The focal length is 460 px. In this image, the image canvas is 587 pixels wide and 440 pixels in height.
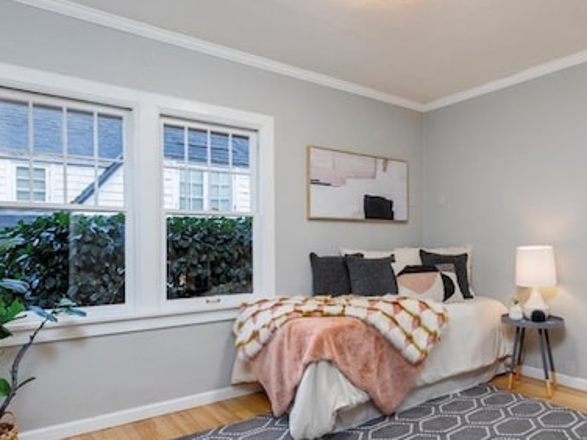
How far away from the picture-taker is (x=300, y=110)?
3.81 m

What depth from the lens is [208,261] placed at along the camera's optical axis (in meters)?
3.43

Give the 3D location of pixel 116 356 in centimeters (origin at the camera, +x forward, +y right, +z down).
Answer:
(296, -108, 86)

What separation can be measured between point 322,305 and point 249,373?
767 millimetres

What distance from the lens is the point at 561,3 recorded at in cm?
256

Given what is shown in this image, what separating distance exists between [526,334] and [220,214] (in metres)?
2.68

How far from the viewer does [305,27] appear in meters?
3.05

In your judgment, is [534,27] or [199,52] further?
[199,52]

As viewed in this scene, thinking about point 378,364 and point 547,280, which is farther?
point 547,280

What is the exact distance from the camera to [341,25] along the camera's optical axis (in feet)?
9.81

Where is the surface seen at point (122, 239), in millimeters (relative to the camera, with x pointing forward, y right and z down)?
(3143, -1081, 138)

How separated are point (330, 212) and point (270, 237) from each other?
61cm

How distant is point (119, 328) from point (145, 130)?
1269 millimetres

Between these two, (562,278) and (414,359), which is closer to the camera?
(414,359)

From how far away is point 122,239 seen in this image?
314cm

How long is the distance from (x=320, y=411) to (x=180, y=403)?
1.12 meters

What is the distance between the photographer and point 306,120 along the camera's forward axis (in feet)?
12.6

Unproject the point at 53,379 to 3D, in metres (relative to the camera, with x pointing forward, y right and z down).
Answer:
(2.79, -1.35, 0.93)

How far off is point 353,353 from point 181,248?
146 cm

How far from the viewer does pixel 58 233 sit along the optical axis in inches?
117

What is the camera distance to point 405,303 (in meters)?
2.88
